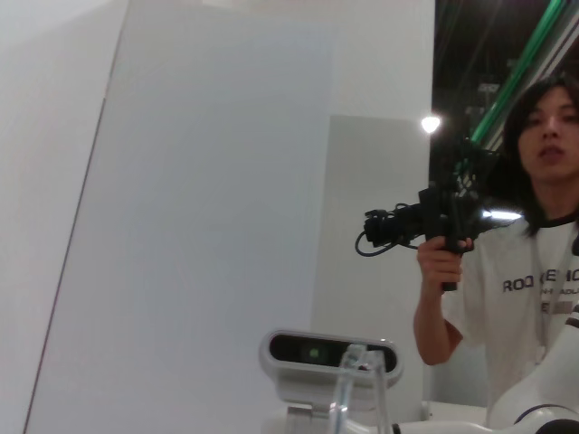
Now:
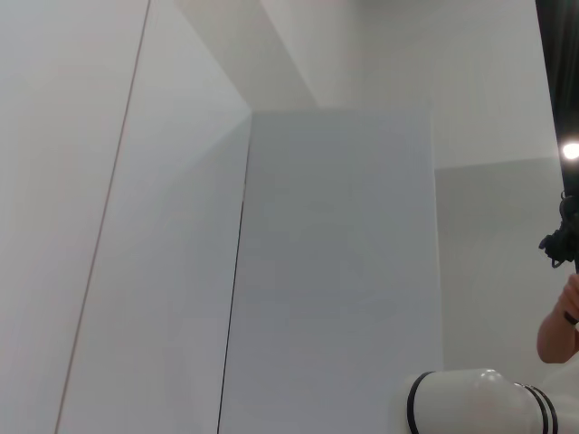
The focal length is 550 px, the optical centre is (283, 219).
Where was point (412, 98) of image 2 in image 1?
[302, 32]
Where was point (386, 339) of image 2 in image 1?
[255, 282]
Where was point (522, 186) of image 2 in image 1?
[392, 145]
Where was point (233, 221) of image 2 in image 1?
[90, 121]
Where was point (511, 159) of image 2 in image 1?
[387, 116]
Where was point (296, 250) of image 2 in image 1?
[164, 168]
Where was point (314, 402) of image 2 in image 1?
[162, 345]
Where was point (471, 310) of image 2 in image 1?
[325, 259]
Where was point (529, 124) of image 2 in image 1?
[409, 84]
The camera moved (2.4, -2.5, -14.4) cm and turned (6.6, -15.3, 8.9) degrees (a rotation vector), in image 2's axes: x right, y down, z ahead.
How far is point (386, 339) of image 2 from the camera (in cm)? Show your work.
Match in image 1: (255, 282)
Lens distortion: small
Without the rotation = (255, 282) rotated by (-6.6, 15.3, -8.9) degrees = (420, 342)
Shift in x = 420 - 386 = 34 px
Pixels from centre = 420 - 283 = 137 px
Depth = (focal length * move right - pixels from centre * move ahead) / shift = (550 * 2.4 - 137 * (-14.4)) / 34 = (1320 - (-1972.8)) / 34 = 3292.8 / 34 = 96.8 cm
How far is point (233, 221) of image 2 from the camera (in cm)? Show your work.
Match in image 1: (90, 121)
Lens distortion: small
Without the rotation = (90, 121) rotated by (-6.6, 15.3, -8.9) degrees = (238, 207)
Shift in y = 207 - 221 = -14 px
Pixels from centre = 207 - 219 = -12 px
Depth = (focal length * move down - pixels from centre * move ahead) / shift = (550 * (-2.5) - (-12) * (-14.4)) / (-14) = (-1375 - 172.8) / (-14) = -1547.8 / (-14) = 110.6 cm
